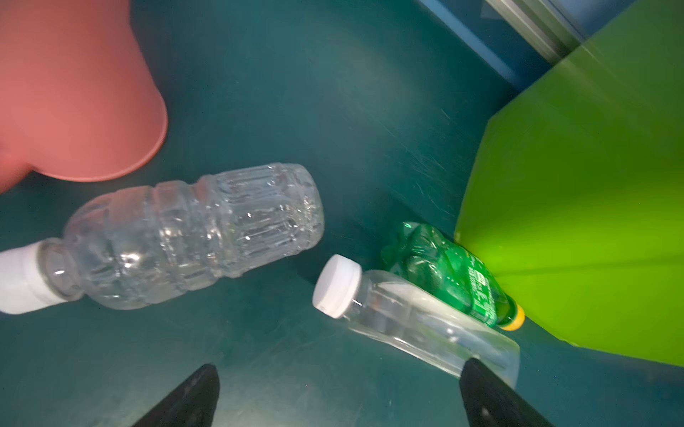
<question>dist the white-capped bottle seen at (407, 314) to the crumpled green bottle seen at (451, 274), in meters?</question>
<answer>0.060m</answer>
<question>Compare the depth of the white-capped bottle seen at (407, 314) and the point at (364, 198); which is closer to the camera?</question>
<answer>The white-capped bottle seen at (407, 314) is closest.</answer>
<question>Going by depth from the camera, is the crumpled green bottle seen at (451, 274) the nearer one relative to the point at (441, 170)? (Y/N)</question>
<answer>Y.</answer>
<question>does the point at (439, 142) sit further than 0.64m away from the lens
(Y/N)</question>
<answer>N.</answer>
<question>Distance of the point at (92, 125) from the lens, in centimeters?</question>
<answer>Maybe 12.4cm.</answer>
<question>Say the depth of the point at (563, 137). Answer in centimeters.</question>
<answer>20.0cm or so.</answer>
